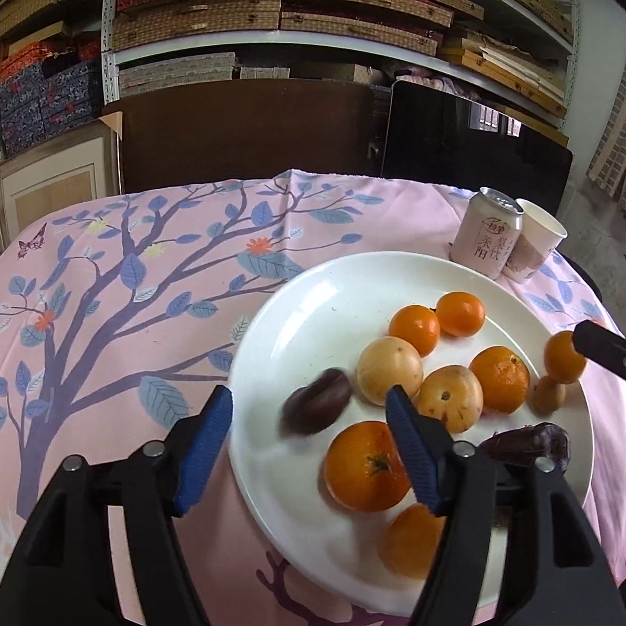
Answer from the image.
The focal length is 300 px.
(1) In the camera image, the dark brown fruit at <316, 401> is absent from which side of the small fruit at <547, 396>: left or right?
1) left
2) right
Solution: 2
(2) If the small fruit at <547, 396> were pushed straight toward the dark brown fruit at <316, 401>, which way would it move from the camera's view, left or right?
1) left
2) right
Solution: 1
